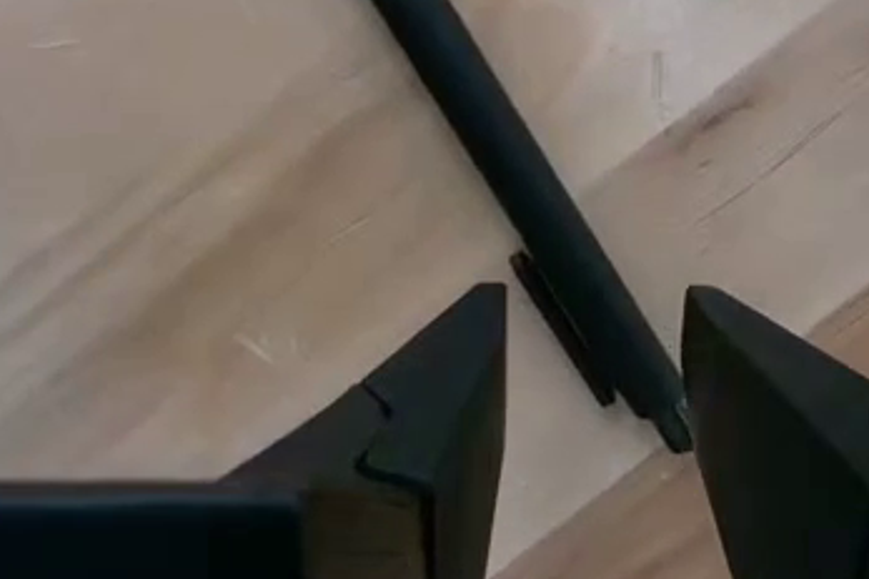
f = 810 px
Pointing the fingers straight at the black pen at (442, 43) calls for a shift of two centimetres left and three centimetres up.
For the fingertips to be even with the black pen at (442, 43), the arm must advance three centimetres.
